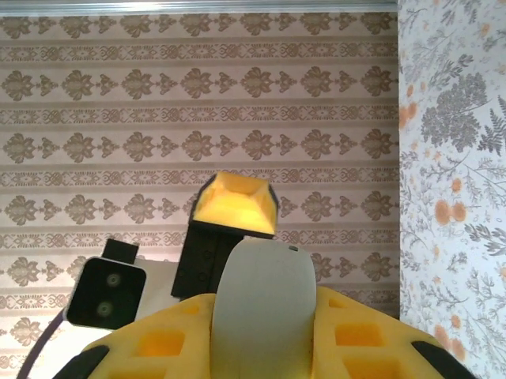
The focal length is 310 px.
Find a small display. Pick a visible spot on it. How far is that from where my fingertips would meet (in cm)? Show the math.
Where the fingertips would meet: at (259, 306), depth ≈ 9.3 cm
Small display: at (106, 298), depth ≈ 19.5 cm
Forward = object depth - fingertip depth = 19.5 - 9.3 = 10.2 cm
Right of the fingertips ≈ -9.6 cm
Down from the fingertips ≈ 3.4 cm
Total distance = √(forward² + right² + down²) = √(10.2² + (-9.6)² + 3.4²) = 14.4 cm
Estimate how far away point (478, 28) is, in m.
0.40
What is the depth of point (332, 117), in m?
0.70
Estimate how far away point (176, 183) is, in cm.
71.0
